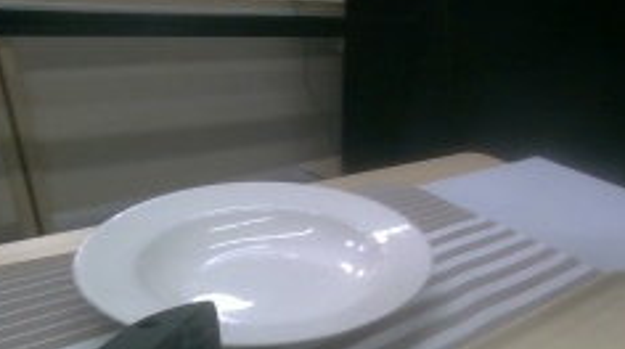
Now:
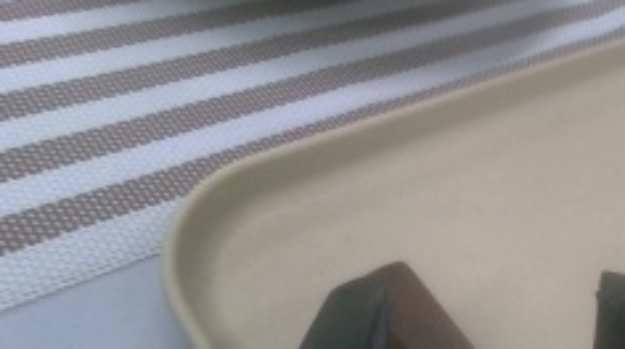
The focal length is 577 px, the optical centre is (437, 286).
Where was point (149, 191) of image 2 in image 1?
out of view
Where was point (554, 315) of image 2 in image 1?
out of view
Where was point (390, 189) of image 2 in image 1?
out of view
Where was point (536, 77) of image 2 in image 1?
out of view
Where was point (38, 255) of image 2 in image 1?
out of view
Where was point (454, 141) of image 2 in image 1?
out of view
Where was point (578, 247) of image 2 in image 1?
out of view
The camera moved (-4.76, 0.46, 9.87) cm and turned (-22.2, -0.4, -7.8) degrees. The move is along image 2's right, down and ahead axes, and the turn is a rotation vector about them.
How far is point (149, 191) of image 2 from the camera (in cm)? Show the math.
In image 1: out of view, so can't triangulate
Depth by eye ≈ 14.9 cm
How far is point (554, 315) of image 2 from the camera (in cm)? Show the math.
In image 1: out of view, so can't triangulate
Depth by eye ≈ 14.9 cm
